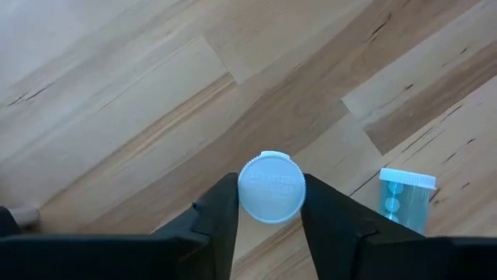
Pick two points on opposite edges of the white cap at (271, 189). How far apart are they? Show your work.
Physical span ≈ 2.7 cm
Edges: (271, 151), (271, 222)
Span in pixels = 222 − 151 = 71 px
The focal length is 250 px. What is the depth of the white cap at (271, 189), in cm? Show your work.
Depth = focal length × physical span / span in pixels = 250 × 2.7 / 71 = 9.5 cm
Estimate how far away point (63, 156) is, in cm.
16.0
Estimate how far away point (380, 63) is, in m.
0.161
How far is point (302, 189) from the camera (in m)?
0.095
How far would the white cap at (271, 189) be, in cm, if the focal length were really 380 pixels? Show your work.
Depth = focal length × physical span / span in pixels = 380 × 2.7 / 71 = 14.5 cm
